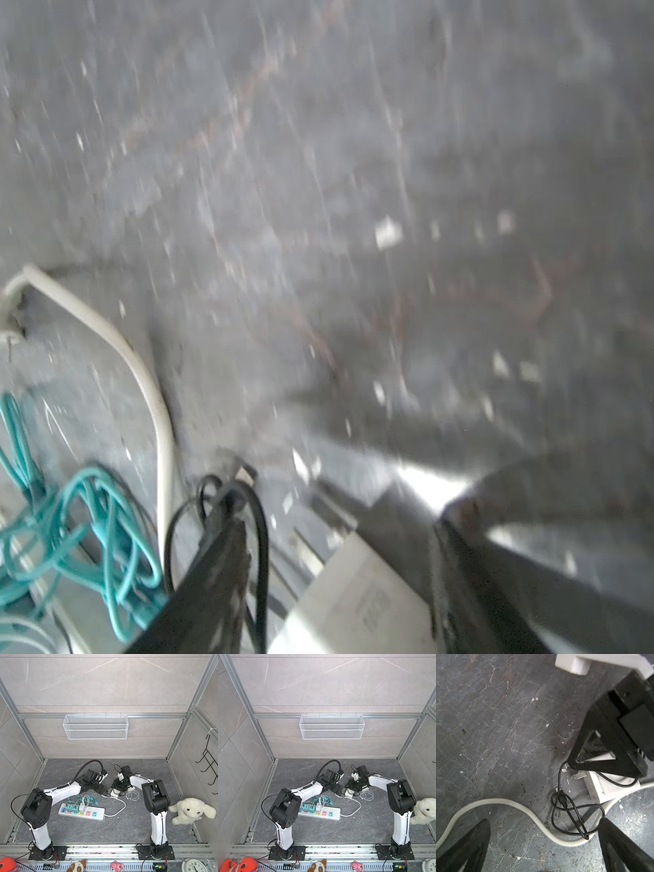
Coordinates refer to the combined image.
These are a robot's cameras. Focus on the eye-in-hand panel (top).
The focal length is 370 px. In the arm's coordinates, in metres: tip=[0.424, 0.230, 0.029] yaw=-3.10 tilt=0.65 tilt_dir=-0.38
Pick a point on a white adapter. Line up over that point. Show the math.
White adapter: pixel (349, 600)
Where the gripper would land: (367, 498)
Error right in the picture ≈ 0.003 m
Error up in the picture ≈ -0.019 m
Picture right, in the arm's axes = (cos(yaw), sin(yaw)) = (cos(-3.10), sin(-3.10)) = (-0.999, -0.042)
Picture up, in the arm's axes = (-sin(yaw), cos(yaw)) = (0.042, -0.999)
Move = error right × picture right + error up × picture up = 0.003 × (-0.999, -0.042) + (-0.019) × (0.042, -0.999) = (-0.004, 0.019) m
New position = tip + move = (0.424, 0.230) + (-0.004, 0.019) = (0.420, 0.249) m
Length of the move = √((-0.004)² + 0.019²) = 0.019 m
Lined up already (within 0.02 m)? 0.019 < 0.02, so yes
